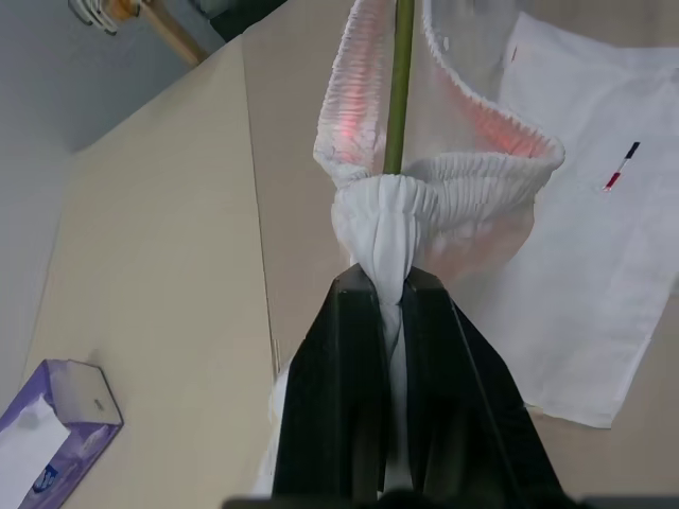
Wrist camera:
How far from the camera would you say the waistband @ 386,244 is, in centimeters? 8.2 cm
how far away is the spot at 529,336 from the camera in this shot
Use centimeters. 22.8 cm
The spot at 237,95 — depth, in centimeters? 53.4 cm
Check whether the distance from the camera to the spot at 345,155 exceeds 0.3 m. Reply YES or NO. NO
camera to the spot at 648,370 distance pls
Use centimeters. 20.0 cm
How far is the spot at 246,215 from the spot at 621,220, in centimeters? 31.5 cm
